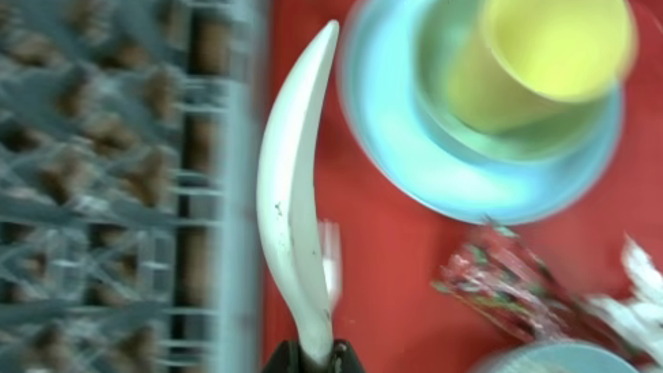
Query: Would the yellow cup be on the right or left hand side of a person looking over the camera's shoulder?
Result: right
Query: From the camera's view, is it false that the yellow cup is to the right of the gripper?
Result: no
